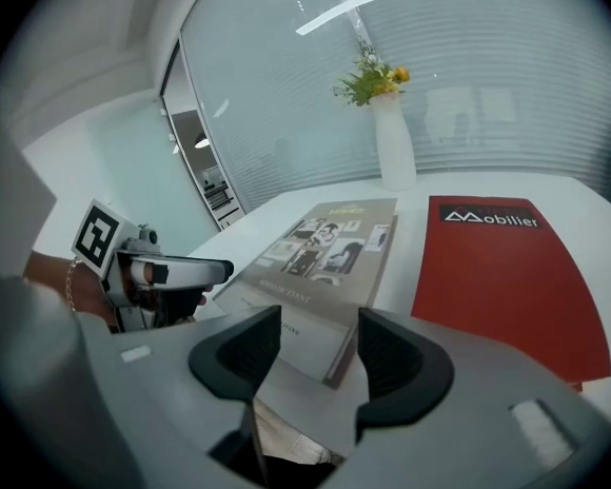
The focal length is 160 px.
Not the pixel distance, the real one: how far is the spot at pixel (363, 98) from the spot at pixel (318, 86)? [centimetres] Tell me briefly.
Approximately 28.1 cm.
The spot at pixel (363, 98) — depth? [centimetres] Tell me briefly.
Around 27.3 cm.
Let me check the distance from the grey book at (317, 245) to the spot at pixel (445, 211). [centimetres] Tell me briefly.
Around 17.9 cm.
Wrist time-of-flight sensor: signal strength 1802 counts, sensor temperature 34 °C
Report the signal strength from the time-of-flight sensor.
1802 counts
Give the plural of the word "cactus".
Cacti or cactuses
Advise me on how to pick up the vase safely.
Grip the vase gently around its body and keep it upright so that it doesn't tip over or spill the flowers.
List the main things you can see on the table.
A white vase of flowers, a red Mobilier booklet and a grey-beige book with pictures on its cover are on the table.
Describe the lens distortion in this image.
Strong wide-angle, fisheye-like distortion
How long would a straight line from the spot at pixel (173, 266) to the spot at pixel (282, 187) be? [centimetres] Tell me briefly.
approx 76.5 cm
